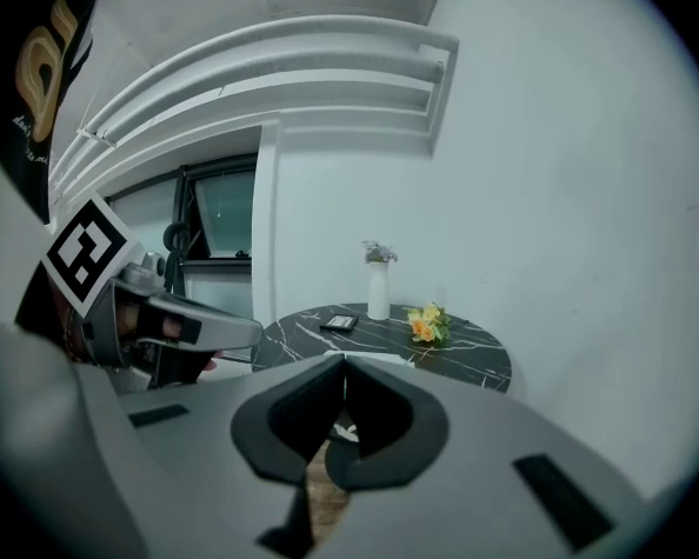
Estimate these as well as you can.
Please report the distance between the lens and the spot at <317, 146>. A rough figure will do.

Approx. 87 centimetres.

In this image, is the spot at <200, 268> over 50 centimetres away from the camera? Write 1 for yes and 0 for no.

1

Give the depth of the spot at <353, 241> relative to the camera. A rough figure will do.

Approx. 95 centimetres.

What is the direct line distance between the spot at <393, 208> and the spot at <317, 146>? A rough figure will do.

Approx. 58 centimetres.

